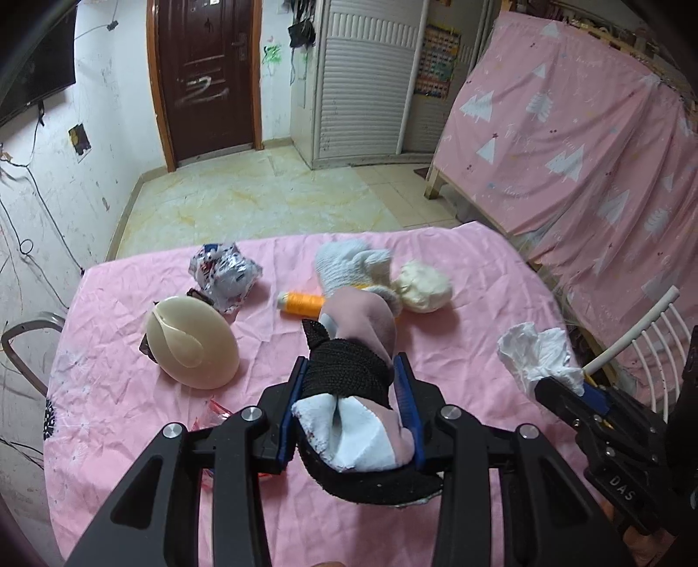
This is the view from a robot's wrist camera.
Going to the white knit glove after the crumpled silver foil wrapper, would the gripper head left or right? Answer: right
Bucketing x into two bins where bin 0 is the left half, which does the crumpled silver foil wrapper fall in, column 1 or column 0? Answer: column 0
